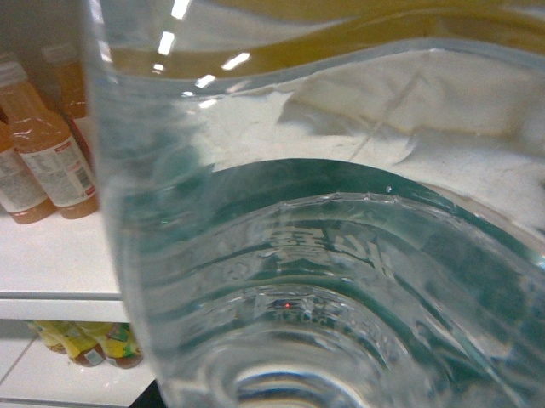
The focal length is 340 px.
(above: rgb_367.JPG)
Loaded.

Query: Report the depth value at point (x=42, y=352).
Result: The photo places point (x=42, y=352) at a depth of 25.6in.
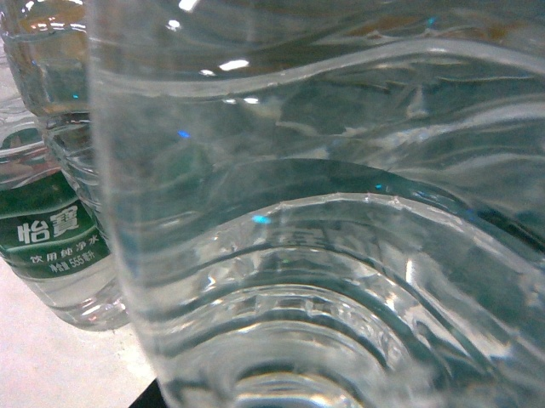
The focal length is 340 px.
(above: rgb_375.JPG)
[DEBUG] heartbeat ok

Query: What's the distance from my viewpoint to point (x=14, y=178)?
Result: The distance between the camera and point (x=14, y=178) comes out to 5.0in.
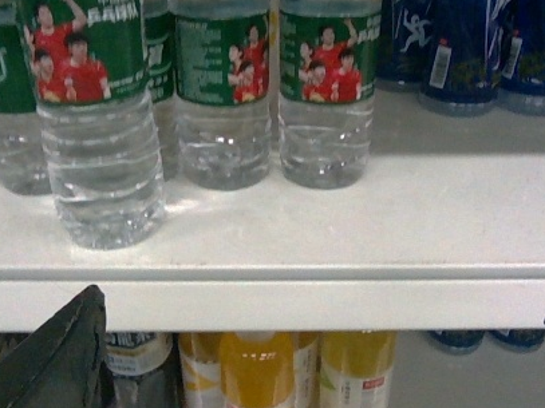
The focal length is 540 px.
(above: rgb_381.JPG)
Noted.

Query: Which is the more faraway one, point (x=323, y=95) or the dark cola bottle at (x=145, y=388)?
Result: Of point (x=323, y=95) and the dark cola bottle at (x=145, y=388), the camera is farther from the dark cola bottle at (x=145, y=388).
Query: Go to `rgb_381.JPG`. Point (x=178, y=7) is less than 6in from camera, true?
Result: no
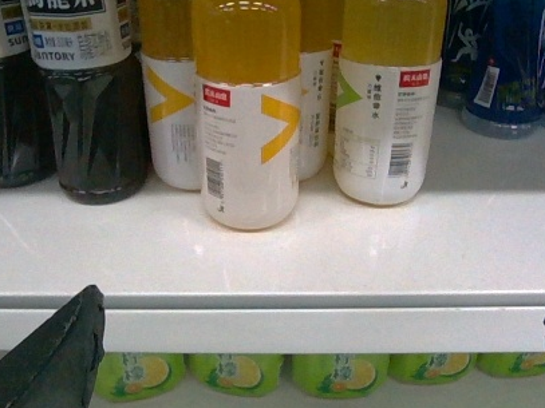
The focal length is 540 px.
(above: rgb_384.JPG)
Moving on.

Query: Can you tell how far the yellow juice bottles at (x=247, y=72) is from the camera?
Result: From the lens, the yellow juice bottles at (x=247, y=72) are about 11.4in away.
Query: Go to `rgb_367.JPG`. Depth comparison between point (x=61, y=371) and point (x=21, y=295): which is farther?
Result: Ranking point (x=61, y=371) and point (x=21, y=295) by depth, the farther comes out as point (x=61, y=371).
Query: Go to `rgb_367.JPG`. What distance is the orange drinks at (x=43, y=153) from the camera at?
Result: The z-distance from the camera to the orange drinks at (x=43, y=153) is 15.9in.
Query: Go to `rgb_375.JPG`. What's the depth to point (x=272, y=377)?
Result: Measured from the camera, point (x=272, y=377) is 3.5in away.
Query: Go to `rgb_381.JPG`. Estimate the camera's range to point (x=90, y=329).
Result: Point (x=90, y=329) appears at a camera distance of 3.7in.
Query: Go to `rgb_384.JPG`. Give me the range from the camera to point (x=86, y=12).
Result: The distance from the camera to point (x=86, y=12) is 12.1in.
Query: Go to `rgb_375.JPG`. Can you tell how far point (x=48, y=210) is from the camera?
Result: The distance between the lens and point (x=48, y=210) is 5.5in.
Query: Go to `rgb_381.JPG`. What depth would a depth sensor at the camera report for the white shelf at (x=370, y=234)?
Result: The distance between the camera and the white shelf at (x=370, y=234) comes out to 12.6in.
